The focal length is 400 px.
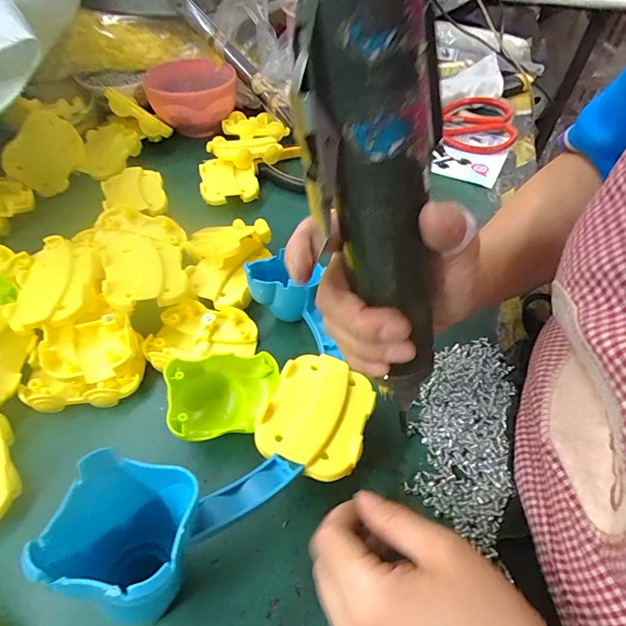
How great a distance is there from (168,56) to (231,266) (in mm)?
389

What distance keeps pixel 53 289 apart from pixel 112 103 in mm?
261

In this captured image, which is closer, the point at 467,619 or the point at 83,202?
the point at 467,619

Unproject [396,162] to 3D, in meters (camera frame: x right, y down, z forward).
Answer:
(0.031, -0.056, 0.150)

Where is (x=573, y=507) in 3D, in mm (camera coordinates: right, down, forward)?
(130, 97, 199)

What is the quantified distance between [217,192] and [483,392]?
335mm

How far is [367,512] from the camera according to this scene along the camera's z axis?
0.686 feet

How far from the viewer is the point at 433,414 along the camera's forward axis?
0.297 meters

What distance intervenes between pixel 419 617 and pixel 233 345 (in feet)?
0.738

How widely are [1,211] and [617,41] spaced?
1.463 m

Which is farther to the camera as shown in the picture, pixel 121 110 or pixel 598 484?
pixel 121 110

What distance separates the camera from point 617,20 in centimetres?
105.9

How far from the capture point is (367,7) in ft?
0.398

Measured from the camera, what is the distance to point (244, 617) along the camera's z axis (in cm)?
22.4

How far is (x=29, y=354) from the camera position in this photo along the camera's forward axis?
1.001 feet

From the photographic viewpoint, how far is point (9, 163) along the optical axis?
40.0cm

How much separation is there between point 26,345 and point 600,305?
1.208ft

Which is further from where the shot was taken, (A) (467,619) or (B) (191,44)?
(B) (191,44)

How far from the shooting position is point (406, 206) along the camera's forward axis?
0.534 ft

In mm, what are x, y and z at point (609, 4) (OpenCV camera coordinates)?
(578, -602, 779)

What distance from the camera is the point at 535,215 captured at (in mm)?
275

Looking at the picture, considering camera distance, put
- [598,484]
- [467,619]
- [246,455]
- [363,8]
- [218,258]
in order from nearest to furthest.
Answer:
1. [363,8]
2. [467,619]
3. [598,484]
4. [246,455]
5. [218,258]

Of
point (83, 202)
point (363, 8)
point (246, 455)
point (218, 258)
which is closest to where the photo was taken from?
point (363, 8)
